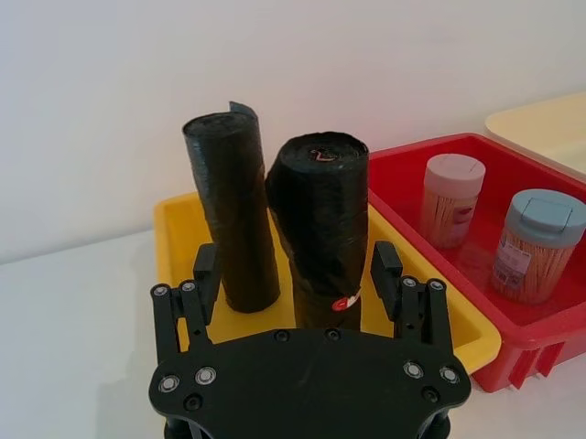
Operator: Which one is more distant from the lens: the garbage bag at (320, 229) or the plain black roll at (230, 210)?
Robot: The plain black roll.
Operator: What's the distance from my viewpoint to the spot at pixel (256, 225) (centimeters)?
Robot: 27.2 cm.
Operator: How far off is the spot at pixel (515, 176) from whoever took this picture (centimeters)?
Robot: 39.2 cm.
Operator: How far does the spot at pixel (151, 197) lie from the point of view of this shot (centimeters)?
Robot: 42.2 cm.
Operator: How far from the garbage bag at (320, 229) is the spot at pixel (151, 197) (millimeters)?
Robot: 296 mm.
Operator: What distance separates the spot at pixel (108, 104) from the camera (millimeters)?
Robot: 355 mm.
